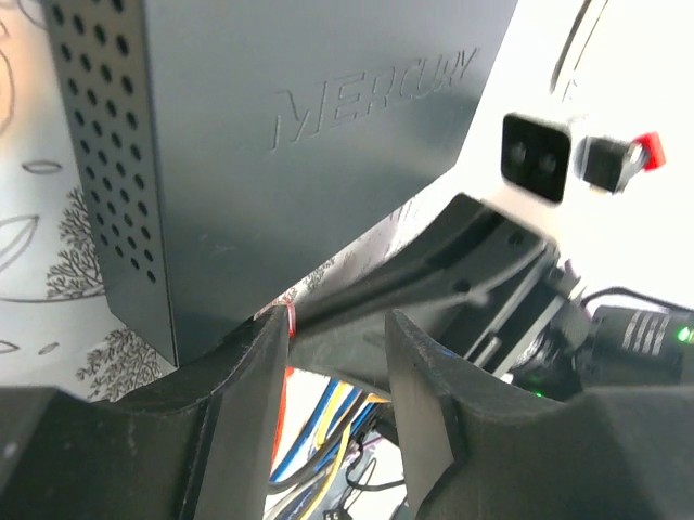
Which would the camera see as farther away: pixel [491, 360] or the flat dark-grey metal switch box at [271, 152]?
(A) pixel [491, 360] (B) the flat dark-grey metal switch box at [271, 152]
A
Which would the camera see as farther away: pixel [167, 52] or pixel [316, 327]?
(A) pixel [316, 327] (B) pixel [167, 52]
A
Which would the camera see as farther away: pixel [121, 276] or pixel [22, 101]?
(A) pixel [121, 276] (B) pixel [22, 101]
A
